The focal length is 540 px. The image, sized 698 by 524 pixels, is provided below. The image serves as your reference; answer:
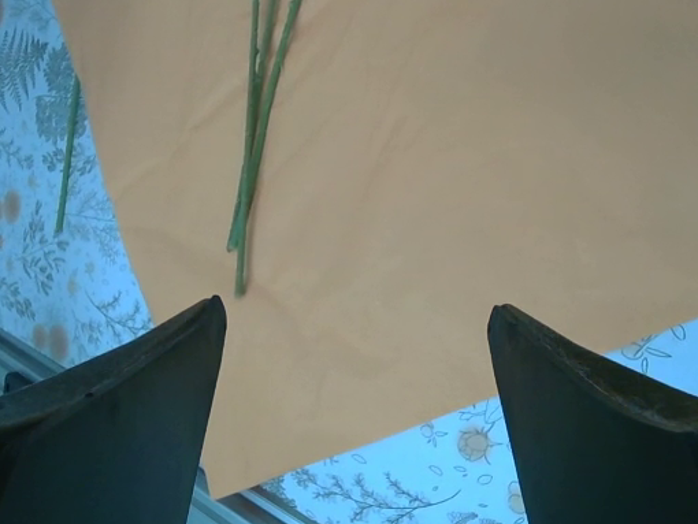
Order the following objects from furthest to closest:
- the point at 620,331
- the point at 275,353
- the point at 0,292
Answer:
the point at 0,292 → the point at 275,353 → the point at 620,331

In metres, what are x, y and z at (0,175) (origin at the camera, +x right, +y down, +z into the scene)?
(-0.418, -0.104, 0.647)

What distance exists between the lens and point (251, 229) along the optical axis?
41.0cm

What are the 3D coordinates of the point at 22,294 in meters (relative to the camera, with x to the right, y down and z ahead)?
(-0.373, 0.037, 0.622)

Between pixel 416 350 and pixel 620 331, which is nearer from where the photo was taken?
pixel 620 331

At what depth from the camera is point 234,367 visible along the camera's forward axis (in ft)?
1.391

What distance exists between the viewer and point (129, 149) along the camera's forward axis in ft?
1.624

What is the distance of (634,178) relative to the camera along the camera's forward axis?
261mm

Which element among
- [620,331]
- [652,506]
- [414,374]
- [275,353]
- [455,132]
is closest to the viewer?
[652,506]

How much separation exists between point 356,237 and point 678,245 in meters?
0.185

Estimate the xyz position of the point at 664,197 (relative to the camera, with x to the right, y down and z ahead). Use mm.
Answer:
(152, -31, 253)

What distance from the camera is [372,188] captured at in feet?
1.139

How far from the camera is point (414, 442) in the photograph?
0.336 meters

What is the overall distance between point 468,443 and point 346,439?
8.8 centimetres

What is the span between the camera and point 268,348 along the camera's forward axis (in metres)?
0.403

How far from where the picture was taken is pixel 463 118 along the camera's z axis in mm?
310

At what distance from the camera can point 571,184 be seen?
0.278 m

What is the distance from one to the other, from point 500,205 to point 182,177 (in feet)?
0.902

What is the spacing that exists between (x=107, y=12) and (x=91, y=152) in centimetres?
13.5

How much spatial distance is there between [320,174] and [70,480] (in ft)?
1.020

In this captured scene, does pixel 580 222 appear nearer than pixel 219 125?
Yes

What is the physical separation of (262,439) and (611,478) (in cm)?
36.3
